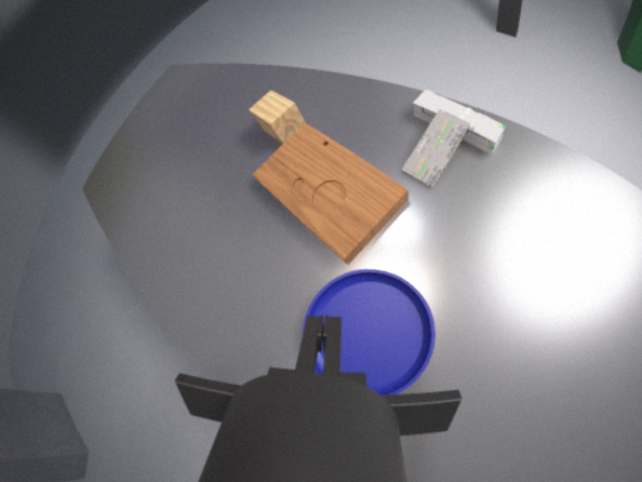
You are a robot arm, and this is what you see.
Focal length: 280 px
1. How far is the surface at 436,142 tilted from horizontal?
17 deg
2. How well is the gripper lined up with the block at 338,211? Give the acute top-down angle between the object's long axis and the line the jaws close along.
43 deg
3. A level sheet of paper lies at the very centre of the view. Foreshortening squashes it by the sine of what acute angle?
63 deg
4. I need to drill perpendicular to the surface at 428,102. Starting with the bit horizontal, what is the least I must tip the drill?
89 deg
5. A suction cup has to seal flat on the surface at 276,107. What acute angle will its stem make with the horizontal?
90 deg
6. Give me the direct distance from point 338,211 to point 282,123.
16 cm
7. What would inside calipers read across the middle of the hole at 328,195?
4 cm
